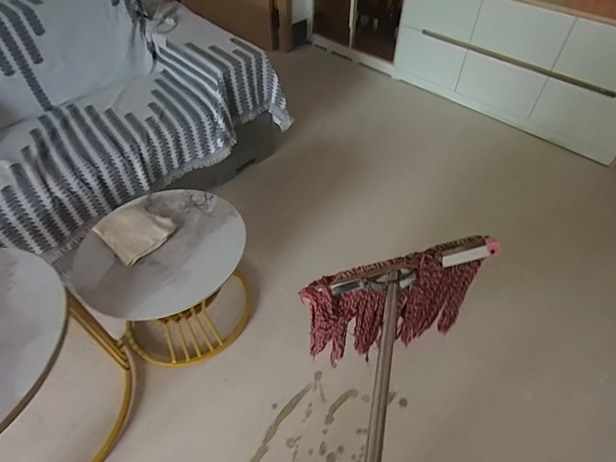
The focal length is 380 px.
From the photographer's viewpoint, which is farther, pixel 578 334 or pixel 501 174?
pixel 501 174

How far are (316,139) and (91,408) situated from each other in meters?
1.466

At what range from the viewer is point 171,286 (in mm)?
1055

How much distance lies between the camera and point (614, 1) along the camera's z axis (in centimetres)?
184.6

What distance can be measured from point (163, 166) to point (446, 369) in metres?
1.232

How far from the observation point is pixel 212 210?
1222mm

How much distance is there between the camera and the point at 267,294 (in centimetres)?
139.4

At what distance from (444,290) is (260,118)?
3.911ft

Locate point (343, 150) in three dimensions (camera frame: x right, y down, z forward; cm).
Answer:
(17.6, -40.3, 191.0)

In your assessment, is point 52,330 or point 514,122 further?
point 514,122

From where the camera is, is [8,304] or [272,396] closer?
[8,304]

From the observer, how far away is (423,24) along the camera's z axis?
214.3 centimetres

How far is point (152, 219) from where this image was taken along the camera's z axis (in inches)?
45.98

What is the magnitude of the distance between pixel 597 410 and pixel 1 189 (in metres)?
2.055

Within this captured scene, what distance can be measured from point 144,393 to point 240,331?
0.347 metres

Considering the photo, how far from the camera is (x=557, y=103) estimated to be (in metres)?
1.926

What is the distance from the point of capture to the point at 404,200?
181.0 centimetres

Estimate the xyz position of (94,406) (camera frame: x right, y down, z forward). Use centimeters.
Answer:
(-64.7, 53.2, 116.7)

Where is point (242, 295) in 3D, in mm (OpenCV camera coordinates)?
(-249, 243, 1455)

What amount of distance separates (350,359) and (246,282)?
0.486 metres

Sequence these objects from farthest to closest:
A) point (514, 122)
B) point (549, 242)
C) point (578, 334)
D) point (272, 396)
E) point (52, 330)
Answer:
1. point (514, 122)
2. point (549, 242)
3. point (578, 334)
4. point (272, 396)
5. point (52, 330)

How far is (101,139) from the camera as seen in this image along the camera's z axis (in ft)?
4.801

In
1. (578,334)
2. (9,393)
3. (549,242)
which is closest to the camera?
(9,393)
